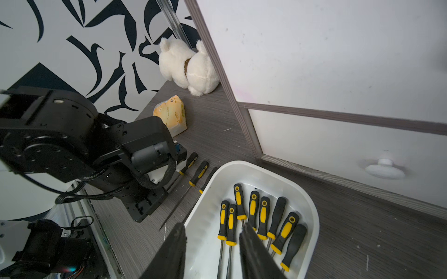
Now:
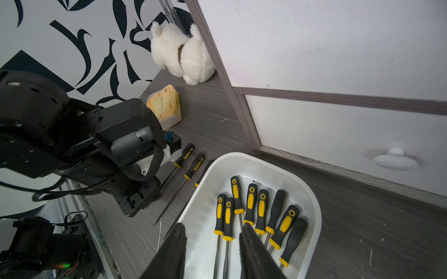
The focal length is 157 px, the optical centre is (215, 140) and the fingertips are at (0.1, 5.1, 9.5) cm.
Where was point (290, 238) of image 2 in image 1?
[291, 244]
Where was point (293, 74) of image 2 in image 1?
[291, 93]
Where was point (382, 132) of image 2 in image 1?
[370, 144]
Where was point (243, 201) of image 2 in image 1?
[246, 207]
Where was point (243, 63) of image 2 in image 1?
[247, 82]
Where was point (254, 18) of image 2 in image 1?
[256, 48]
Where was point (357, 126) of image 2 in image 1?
[349, 138]
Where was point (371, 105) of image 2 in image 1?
[360, 122]
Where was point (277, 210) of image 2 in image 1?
[278, 216]
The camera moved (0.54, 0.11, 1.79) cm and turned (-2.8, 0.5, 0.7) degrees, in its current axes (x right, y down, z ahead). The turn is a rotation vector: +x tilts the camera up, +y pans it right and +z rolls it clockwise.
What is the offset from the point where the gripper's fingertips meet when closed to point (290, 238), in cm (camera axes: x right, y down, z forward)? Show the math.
Match in image 1: (291, 244)
Lens distortion: small
Without the rotation = (291, 244) rotated by (2.8, -0.5, -0.7) degrees = (288, 232)
Shift in y = 232 - 238 = -6 px, too small to triangulate
Estimated depth ≈ 20.7 cm
Right of the camera ≈ 10.0 cm
Down from the camera ≈ 12.1 cm
From the fingertips = (right, down, depth) - fingertips = (10.0, 12.1, 20.7) - (0.1, 5.1, 9.5) = (9.9, 7.0, 11.2) cm
Would closing now pinch that exact spot? no
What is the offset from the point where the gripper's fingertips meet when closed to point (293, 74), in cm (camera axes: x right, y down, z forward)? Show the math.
Match in image 1: (291, 93)
Lens distortion: small
Without the rotation = (291, 93) rotated by (2.8, -0.5, -0.7) degrees = (290, 84)
Shift in y = 84 - 74 = 10 px
Pixels from centre = 84 - 140 = -56 px
Depth = (focal length · move down - pixels from centre · move ahead) / shift = (157 · 0.11 - (-56) · 1.79) / 10 = (17.27 - (-100.24)) / 10 = 117.51 / 10 = 11.8 cm
Right of the camera ≈ 6.0 cm
Down from the camera ≈ -4.6 cm
From the fingertips = (right, down, depth) - fingertips = (6.0, -4.6, 11.8) - (0.1, 5.1, 9.5) = (5.9, -9.7, 2.3) cm
Would closing now pinch that exact spot? no
